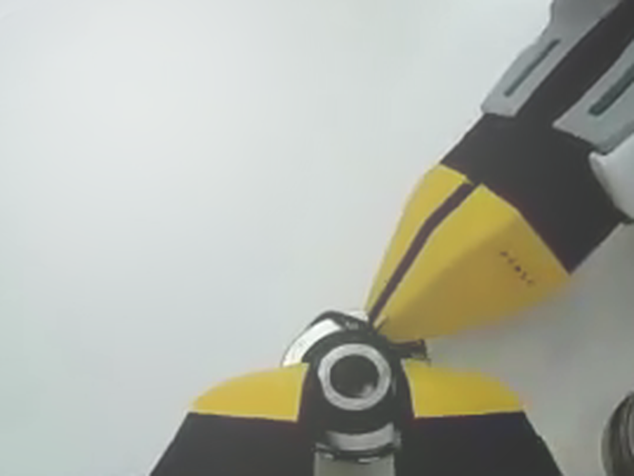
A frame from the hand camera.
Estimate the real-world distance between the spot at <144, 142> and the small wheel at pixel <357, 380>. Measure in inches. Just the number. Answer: 6.1
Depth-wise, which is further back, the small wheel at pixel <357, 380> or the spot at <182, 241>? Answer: spot at <182, 241>
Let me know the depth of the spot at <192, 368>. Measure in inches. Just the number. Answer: 6.2
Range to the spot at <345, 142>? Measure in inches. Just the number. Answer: 8.4
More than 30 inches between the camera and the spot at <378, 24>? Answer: nope
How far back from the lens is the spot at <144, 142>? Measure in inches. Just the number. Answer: 8.9
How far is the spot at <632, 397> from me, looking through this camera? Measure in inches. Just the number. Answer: 4.6
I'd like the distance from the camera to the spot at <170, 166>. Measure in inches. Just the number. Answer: 8.5
